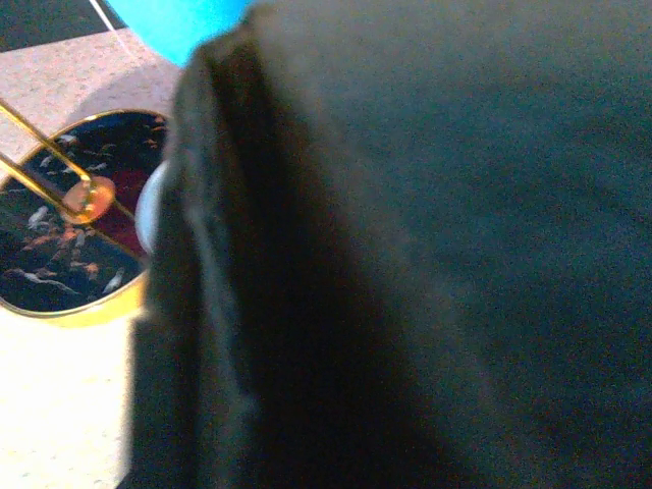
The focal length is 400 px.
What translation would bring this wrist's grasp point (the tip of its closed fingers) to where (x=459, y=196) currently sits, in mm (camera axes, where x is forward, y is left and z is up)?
(125, -72, 61)

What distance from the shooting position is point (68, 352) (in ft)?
0.751

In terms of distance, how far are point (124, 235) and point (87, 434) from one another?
4.28 inches

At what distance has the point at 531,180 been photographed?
0.716ft

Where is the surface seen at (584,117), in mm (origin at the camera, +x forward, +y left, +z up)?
(226, -149, 73)

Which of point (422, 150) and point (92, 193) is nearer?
point (422, 150)

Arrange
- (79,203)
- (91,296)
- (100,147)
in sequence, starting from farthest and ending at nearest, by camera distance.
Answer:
(100,147), (79,203), (91,296)

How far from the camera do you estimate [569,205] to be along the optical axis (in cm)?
21.0

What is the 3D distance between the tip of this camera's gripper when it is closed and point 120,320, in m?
0.186

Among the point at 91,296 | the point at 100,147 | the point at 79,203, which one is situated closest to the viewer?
the point at 91,296

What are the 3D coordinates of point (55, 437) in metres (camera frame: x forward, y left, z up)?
(0.208, 0.143, -0.103)

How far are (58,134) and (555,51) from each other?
338 mm

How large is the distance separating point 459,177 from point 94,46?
355 mm

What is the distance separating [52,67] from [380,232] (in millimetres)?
356

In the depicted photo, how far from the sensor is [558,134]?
0.740 ft

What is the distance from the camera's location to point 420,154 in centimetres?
22.8

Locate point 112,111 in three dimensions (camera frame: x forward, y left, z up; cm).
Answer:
(28.6, 15.5, 9.6)

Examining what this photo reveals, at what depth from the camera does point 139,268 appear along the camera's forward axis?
0.222m

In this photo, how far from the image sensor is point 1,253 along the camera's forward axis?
0.244m

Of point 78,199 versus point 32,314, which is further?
point 78,199

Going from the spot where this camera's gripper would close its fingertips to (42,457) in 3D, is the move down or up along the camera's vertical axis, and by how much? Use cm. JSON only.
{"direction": "down", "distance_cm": 7.7}

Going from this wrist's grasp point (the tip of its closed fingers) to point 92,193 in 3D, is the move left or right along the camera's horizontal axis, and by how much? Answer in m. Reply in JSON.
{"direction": "left", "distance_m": 0.151}

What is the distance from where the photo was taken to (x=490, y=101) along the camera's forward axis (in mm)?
236

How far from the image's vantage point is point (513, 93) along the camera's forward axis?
0.236m

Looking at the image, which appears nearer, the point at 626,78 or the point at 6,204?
the point at 626,78

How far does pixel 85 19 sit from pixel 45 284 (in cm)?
27.3

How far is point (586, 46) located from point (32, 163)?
37.0cm
